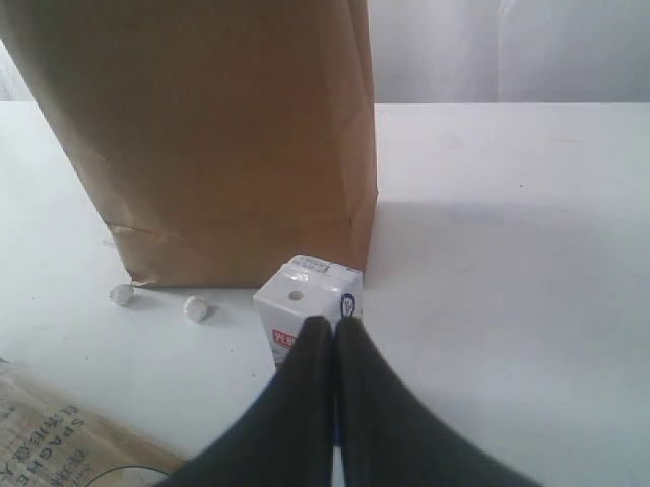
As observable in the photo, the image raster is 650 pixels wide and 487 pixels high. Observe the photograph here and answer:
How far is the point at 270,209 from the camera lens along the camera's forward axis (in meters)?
0.343

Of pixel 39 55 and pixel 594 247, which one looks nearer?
pixel 39 55

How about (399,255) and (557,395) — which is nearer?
(557,395)

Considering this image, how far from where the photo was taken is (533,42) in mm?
703

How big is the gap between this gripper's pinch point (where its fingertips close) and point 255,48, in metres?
0.198

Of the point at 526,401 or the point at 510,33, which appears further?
the point at 510,33

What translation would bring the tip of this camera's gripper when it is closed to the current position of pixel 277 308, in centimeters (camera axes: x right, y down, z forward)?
(-2.3, 1.3, 14.1)

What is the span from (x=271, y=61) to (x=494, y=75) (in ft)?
1.859

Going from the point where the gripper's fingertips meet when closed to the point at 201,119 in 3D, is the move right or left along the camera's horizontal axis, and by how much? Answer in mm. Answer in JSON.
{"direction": "left", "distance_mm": 73}

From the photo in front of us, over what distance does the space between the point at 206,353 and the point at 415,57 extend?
1.913 ft

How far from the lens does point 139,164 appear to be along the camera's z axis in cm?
33.2

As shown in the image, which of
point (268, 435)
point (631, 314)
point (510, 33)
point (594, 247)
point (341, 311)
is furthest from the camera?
point (510, 33)

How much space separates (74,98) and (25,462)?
21.2 cm

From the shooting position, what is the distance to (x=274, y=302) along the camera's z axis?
0.264 m

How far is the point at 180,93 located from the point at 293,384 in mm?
244

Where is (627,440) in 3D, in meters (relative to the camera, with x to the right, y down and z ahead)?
(0.162, 0.117, 0.269)

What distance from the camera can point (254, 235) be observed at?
14.26 inches

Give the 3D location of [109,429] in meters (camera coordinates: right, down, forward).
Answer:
(-0.129, 0.125, 0.304)

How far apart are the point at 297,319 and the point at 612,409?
7.42 inches

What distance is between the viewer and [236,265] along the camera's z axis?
15.25 inches

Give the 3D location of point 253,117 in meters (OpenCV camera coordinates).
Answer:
(-0.042, -0.063, 0.297)

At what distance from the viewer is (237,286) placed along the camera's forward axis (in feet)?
1.335

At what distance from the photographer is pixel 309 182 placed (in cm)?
32.4

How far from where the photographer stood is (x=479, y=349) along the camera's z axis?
0.332 meters

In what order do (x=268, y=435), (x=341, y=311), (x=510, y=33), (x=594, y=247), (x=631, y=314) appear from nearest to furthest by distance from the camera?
(x=268, y=435) → (x=341, y=311) → (x=631, y=314) → (x=594, y=247) → (x=510, y=33)

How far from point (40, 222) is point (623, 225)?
574mm

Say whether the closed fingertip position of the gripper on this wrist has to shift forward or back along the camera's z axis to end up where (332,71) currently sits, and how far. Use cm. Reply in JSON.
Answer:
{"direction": "forward", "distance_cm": 15.8}
